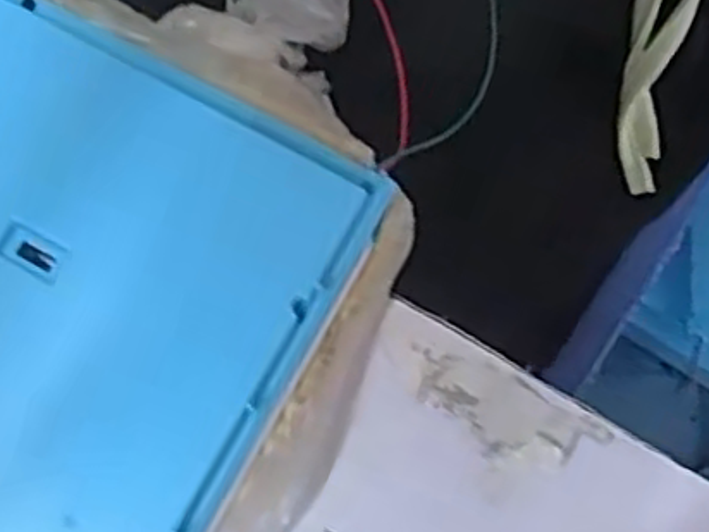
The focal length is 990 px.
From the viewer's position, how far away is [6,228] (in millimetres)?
240

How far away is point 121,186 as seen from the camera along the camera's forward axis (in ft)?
0.81

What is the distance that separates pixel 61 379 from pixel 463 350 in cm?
12.6

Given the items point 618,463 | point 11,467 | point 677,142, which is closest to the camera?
point 11,467

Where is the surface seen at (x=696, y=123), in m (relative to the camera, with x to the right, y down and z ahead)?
(0.137, -0.058, 0.425)

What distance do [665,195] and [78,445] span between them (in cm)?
28.9

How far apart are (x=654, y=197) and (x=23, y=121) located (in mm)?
282

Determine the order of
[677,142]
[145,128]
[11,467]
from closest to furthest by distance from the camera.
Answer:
[11,467] < [145,128] < [677,142]

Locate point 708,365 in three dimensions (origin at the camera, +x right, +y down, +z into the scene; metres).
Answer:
(0.219, 0.062, 0.662)

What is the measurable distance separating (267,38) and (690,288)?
44.7 cm

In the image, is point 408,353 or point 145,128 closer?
point 145,128

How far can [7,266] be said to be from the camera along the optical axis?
0.784 feet

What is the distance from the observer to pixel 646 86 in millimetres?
404

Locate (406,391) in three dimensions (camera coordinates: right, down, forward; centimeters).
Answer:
(1.5, 3.7, 30.1)

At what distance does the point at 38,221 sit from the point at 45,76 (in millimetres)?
40

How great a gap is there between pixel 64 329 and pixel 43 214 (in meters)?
0.03

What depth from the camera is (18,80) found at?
249mm

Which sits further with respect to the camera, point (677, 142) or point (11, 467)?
point (677, 142)

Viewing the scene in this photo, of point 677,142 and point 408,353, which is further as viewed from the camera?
point 677,142

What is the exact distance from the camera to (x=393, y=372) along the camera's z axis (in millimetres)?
301

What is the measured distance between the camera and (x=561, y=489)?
0.30 meters

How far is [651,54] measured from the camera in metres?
0.39

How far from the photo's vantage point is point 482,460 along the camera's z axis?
0.984 feet
